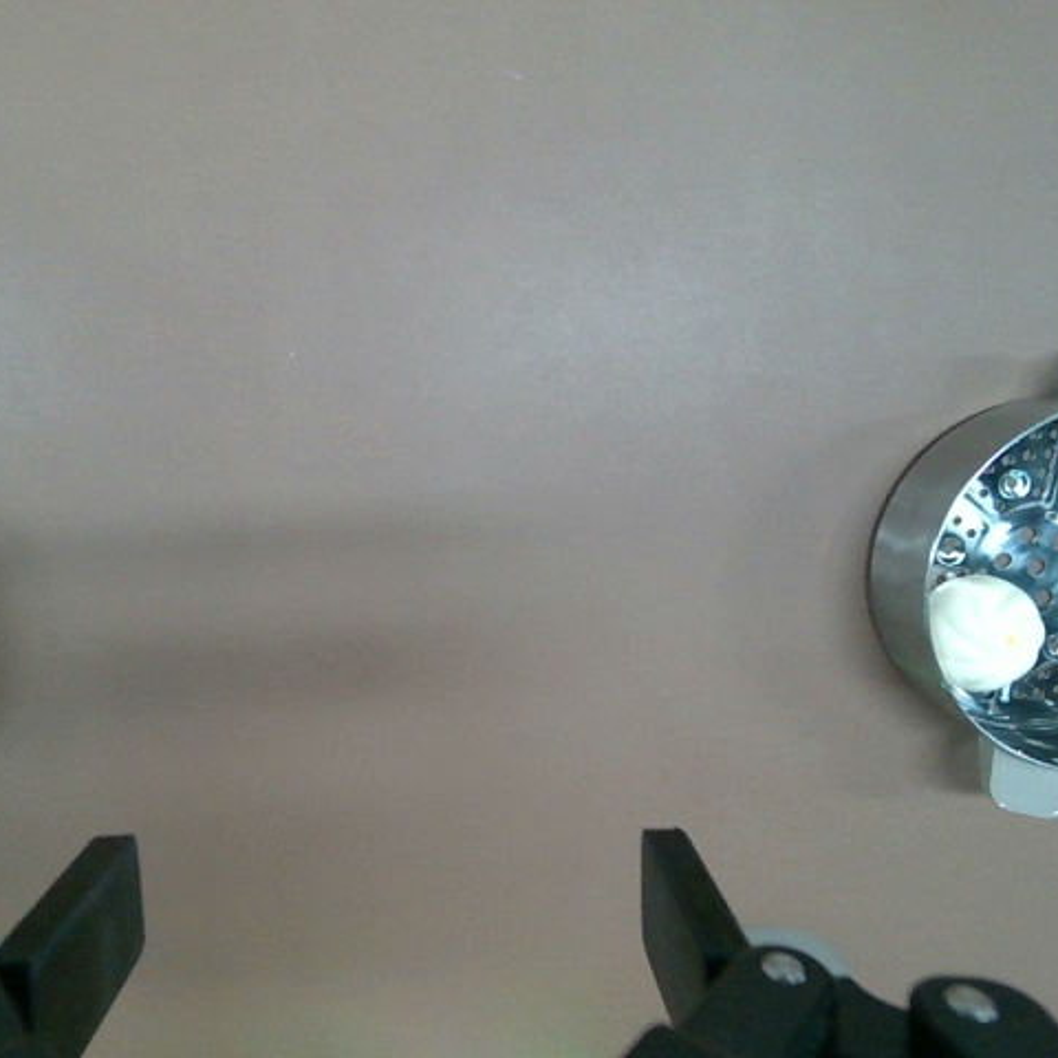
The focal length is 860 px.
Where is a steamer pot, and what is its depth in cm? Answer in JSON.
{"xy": [1048, 576], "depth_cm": 58.8}
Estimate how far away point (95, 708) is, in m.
0.63
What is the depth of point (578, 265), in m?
0.57
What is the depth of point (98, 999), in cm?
12.8
